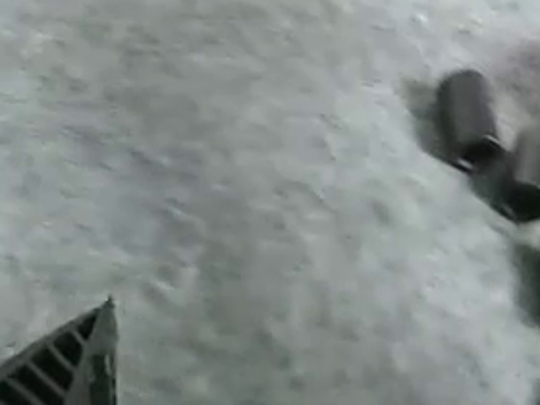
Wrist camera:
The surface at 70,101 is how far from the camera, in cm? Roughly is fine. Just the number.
25
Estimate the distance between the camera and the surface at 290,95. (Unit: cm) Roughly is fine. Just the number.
29
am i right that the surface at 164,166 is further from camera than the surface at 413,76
no
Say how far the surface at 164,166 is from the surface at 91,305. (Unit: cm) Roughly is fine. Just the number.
5
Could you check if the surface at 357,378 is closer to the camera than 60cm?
yes
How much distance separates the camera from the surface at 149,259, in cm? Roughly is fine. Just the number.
23
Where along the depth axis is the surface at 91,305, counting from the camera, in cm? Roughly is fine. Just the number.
21
